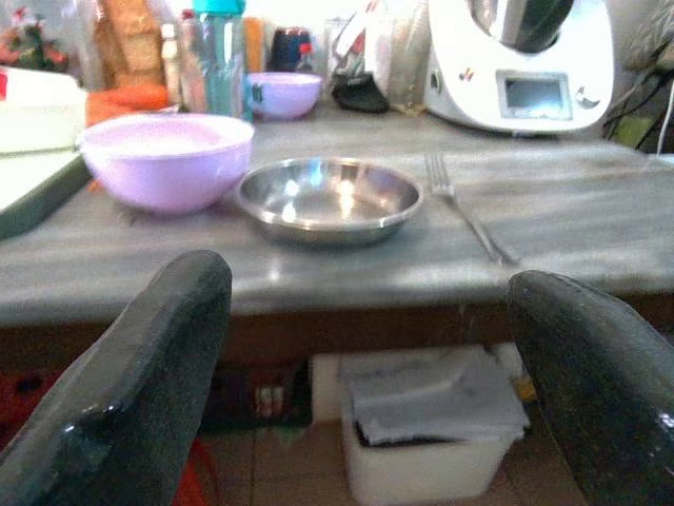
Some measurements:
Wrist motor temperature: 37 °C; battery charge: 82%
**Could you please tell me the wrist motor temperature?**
37 °C

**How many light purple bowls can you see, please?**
There are two light purple bowls.

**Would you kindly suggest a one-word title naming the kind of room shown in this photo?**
Kitchen

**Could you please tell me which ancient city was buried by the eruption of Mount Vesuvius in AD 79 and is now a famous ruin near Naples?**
That city was Pompeii.

**what depth is the lilac bowl near (165,158) at**
Approximately 0.314 metres

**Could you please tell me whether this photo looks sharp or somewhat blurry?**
The photo looks somewhat blurry and grainy.

